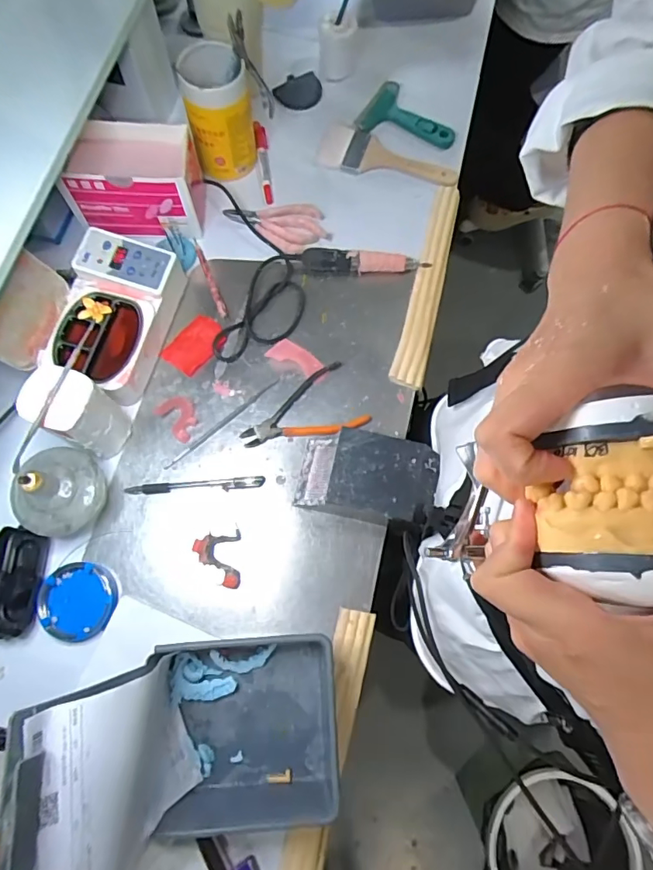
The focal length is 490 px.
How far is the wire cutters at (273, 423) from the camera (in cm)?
60.0
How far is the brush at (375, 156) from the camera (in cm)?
71.5
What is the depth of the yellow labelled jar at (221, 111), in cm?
64.9
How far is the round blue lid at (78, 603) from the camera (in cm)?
53.6
